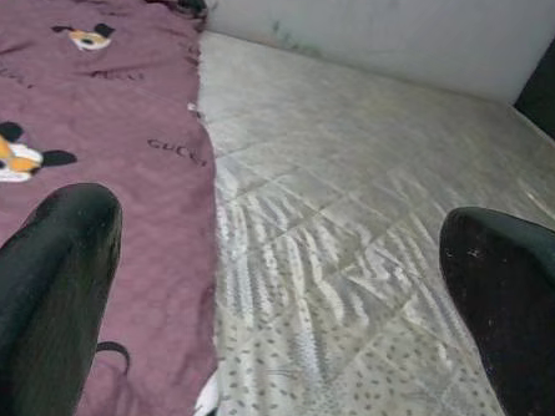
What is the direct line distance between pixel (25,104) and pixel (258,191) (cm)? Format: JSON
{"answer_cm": 39.4}
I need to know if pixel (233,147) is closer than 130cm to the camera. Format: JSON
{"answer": true}
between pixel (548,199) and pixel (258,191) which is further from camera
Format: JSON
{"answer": "pixel (548,199)"}
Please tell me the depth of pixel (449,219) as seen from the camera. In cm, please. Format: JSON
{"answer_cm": 10.3}
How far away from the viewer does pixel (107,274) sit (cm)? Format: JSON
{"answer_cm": 9.4}
